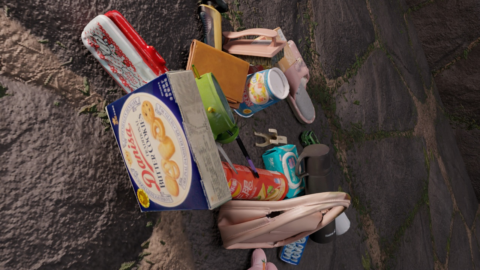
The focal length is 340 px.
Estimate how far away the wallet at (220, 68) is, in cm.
69.0
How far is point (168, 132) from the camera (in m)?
0.475
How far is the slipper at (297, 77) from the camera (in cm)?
93.6
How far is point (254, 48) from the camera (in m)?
0.708
